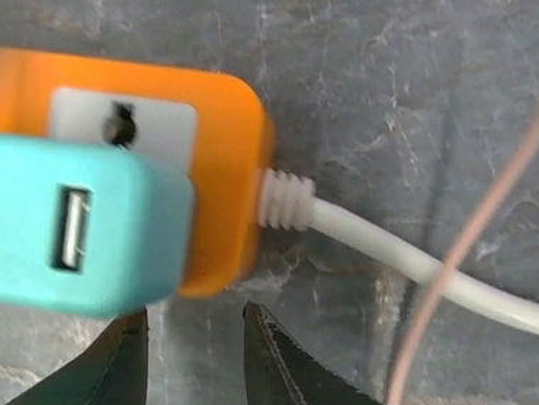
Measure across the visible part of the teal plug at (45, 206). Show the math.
Physical span ≈ 2.5 cm
Opposite edges: (34, 307), (53, 141)
Apparent span = √((53 - 34)² + (307 - 141)²) = 167 px
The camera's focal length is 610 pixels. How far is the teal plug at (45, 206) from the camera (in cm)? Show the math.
Depth = focal length × physical span / apparent span = 610 × 2.5 / 167 = 9.1 cm
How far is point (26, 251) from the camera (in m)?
0.090
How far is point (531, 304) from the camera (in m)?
0.149
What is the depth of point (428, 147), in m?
0.153
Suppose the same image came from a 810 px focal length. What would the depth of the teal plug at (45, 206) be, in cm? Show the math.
Depth = focal length × physical span / apparent span = 810 × 2.5 / 167 = 12.1 cm
